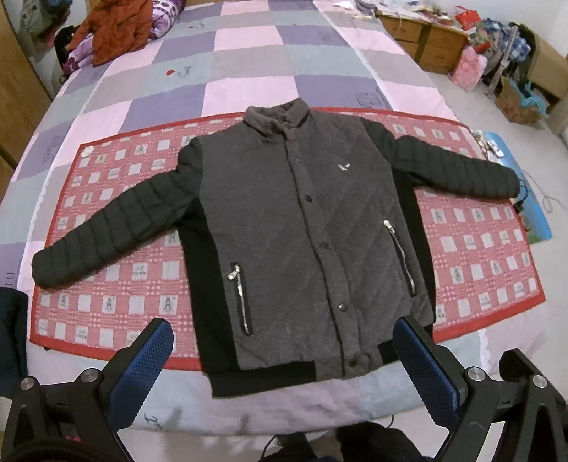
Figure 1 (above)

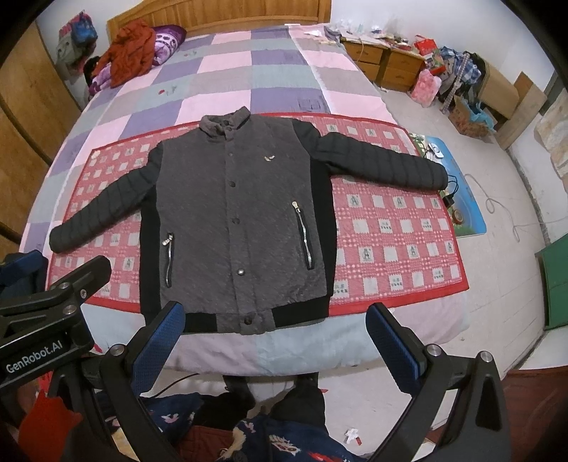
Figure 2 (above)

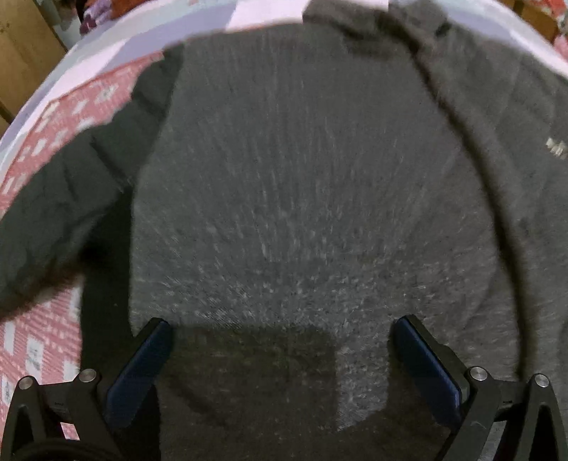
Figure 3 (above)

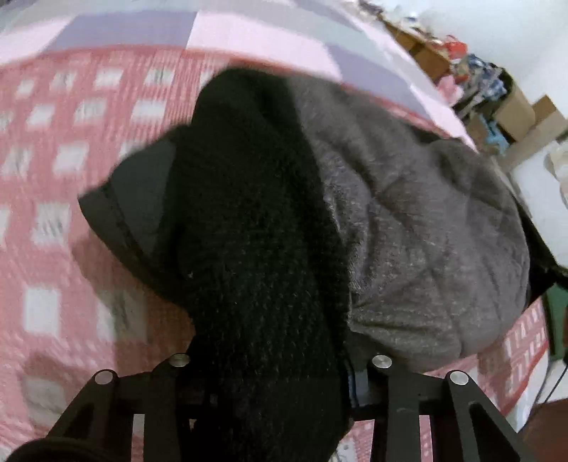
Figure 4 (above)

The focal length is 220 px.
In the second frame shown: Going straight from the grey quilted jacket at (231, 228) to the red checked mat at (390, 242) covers 391 mm.
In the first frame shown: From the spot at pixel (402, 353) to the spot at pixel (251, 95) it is 734 mm.
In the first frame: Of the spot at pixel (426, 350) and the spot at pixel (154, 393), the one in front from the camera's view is the spot at pixel (426, 350).
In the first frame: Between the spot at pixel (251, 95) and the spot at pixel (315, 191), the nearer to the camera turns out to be the spot at pixel (315, 191).
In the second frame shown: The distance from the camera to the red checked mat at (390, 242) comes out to 505 mm.
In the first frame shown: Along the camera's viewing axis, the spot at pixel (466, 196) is 445 mm out.
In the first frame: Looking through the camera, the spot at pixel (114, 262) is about 405 mm away.
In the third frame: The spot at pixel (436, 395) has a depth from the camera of 54 mm.
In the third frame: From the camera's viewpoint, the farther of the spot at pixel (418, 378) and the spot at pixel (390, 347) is the spot at pixel (390, 347).
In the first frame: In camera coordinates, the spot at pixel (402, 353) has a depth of 86 mm.
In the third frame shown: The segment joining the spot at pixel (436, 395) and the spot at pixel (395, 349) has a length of 38 mm.
